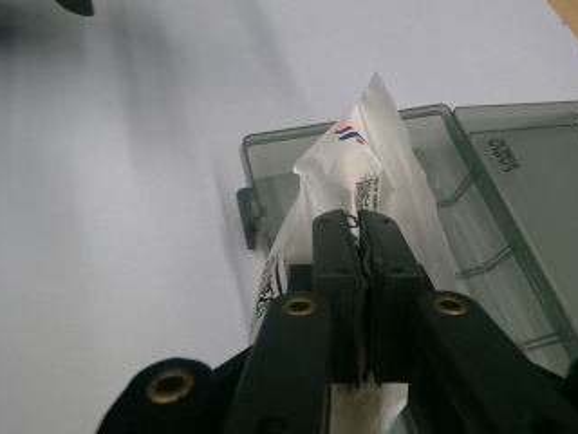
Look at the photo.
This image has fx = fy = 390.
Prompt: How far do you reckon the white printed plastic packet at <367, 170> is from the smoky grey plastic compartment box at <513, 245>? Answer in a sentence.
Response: From the white printed plastic packet at <367, 170> to the smoky grey plastic compartment box at <513, 245> it is 15.3 centimetres.

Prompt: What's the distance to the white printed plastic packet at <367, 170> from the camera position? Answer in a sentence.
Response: The distance from the camera to the white printed plastic packet at <367, 170> is 9.1 centimetres.

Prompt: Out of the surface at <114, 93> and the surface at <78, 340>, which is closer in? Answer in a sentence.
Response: Depth-wise, of the surface at <114, 93> and the surface at <78, 340>, the nearer is the surface at <78, 340>.

